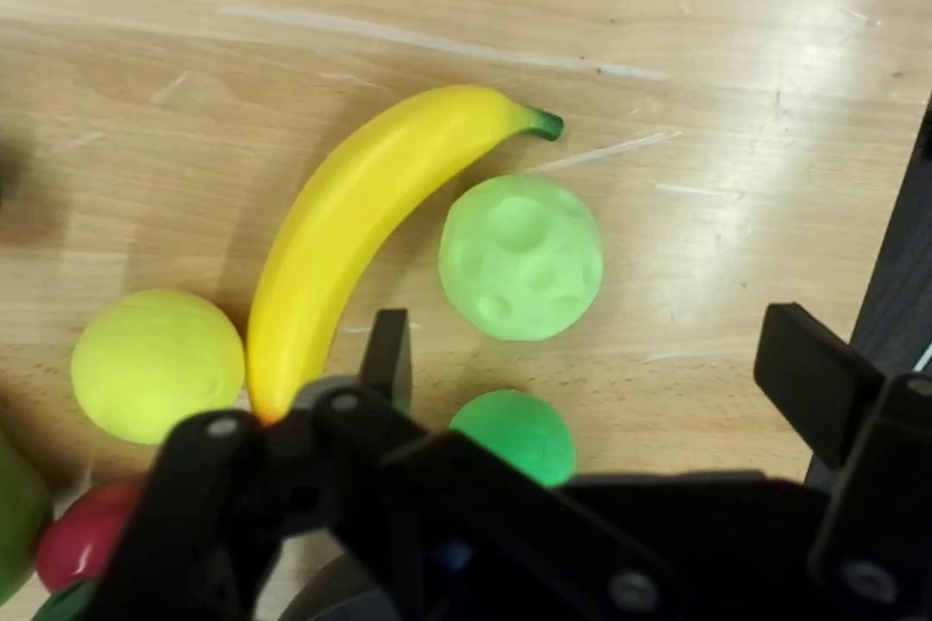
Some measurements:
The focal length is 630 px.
**Question:** How much jaw opening does the bright green ball located at <522, 264> require, in centimetres? Format: JSON
**Answer:** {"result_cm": 6.6}

